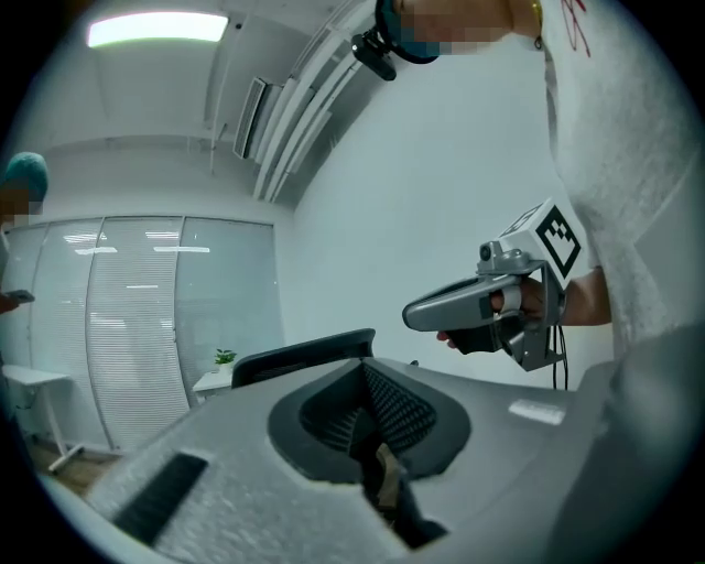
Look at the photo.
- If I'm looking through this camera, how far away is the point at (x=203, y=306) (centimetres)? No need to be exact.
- Maybe 129 centimetres.
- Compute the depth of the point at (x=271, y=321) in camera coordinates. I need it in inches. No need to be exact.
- 64 inches.
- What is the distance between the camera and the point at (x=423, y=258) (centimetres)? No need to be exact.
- 59 centimetres from the camera.
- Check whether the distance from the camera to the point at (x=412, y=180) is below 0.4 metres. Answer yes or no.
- No.
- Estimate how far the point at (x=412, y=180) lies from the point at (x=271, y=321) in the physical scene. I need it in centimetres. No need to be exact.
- Around 173 centimetres.
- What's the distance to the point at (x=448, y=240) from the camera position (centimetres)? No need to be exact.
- The camera is 50 centimetres from the point at (x=448, y=240).
